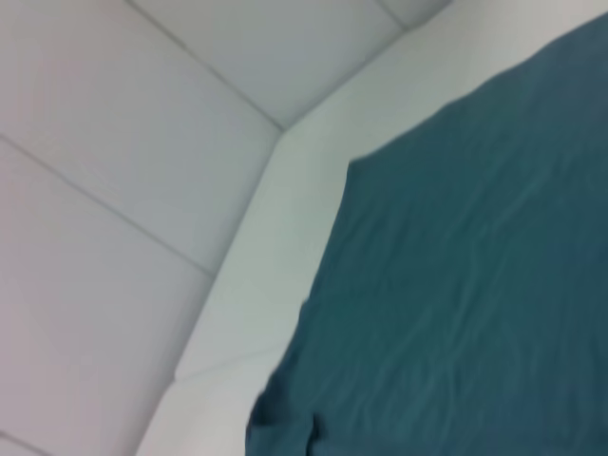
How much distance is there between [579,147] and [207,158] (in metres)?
0.778

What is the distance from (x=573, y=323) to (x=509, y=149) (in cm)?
22.1

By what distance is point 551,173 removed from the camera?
1.593 feet

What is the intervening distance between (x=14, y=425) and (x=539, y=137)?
777mm

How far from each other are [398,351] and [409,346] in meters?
0.014

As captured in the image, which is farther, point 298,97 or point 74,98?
point 298,97

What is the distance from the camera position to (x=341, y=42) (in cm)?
105.4

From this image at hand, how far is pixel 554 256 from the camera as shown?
0.429m

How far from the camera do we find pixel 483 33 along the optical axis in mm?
757

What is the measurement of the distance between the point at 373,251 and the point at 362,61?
54.8cm

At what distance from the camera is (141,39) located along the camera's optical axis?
109.6 cm

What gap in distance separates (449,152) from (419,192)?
0.182ft

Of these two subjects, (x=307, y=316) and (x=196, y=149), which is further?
(x=196, y=149)

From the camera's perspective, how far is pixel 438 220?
1.895 feet

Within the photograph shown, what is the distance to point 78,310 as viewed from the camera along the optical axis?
35.86 inches

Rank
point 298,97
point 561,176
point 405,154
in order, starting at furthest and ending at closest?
1. point 298,97
2. point 405,154
3. point 561,176

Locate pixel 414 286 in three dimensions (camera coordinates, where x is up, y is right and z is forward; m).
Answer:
(-0.053, 0.100, 0.546)

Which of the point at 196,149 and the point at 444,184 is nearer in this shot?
the point at 444,184

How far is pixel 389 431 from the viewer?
0.461 meters

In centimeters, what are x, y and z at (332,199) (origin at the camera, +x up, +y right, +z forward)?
(4.6, 3.4, 83.1)

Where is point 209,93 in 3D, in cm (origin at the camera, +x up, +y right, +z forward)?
(27.6, -20.1, 116.3)

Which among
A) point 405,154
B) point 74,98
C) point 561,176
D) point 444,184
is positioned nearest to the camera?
point 561,176

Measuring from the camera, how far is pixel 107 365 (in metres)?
0.915
